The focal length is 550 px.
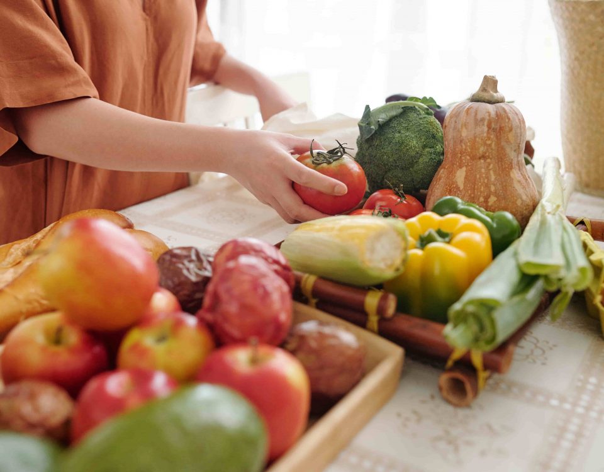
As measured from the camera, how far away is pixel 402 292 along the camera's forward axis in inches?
25.8

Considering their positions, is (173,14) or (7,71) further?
(173,14)

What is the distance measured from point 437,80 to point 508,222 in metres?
1.59

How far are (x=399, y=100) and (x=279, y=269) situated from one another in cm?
72

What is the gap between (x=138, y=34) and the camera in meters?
1.24

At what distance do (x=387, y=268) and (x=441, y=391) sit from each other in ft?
0.46

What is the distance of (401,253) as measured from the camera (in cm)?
62

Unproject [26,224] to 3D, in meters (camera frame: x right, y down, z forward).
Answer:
(-0.62, -0.02, 1.25)

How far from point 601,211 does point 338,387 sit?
925mm

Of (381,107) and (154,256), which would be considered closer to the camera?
(154,256)

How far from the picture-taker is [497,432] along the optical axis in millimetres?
532

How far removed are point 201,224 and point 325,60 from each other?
161cm

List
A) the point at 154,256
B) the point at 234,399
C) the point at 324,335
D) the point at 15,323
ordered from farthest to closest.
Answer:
1. the point at 154,256
2. the point at 15,323
3. the point at 324,335
4. the point at 234,399

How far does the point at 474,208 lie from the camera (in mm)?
772

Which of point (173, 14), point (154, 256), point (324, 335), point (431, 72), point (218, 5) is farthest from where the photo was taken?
point (218, 5)

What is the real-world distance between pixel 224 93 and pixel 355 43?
0.94m

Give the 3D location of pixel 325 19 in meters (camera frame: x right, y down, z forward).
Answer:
(0.10, -0.94, 2.40)

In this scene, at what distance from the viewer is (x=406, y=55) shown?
2217 millimetres

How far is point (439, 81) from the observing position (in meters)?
2.19

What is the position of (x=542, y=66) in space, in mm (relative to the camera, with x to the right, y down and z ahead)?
(861, -608, 1982)

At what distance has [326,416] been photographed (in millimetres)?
479

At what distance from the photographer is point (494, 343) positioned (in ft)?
1.76

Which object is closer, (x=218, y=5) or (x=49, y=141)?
(x=49, y=141)
